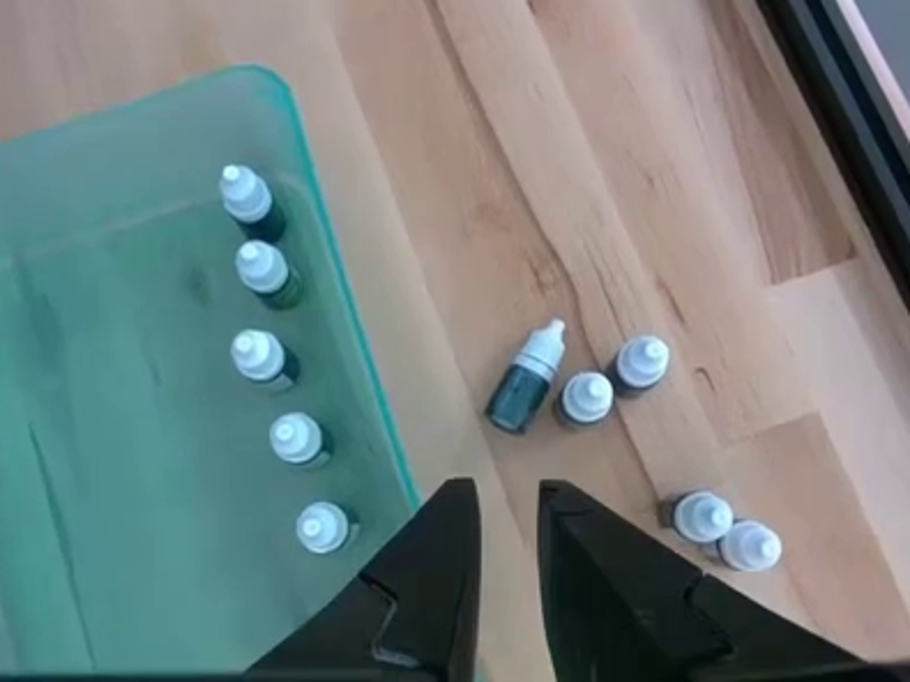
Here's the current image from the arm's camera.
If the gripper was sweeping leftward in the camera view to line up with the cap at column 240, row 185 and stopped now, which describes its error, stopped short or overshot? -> Stopped short
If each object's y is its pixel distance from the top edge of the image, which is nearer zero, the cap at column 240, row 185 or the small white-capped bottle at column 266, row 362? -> The cap
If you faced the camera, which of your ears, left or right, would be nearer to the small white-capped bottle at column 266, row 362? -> Right
